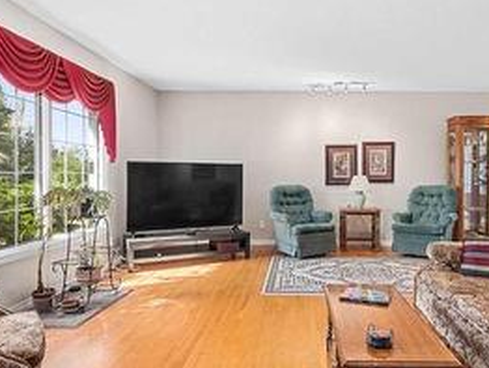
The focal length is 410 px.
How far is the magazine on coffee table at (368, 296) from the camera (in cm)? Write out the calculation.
Edges: (340, 293), (391, 298)
True size ≈ 29.6 cm
Size in the image = sqrt((391 - 340)^2 + (298 - 293)^2) = 51 px
Distance = focal length * true size / size in the image = 410 * 29.6 / 51 = 238.0 cm
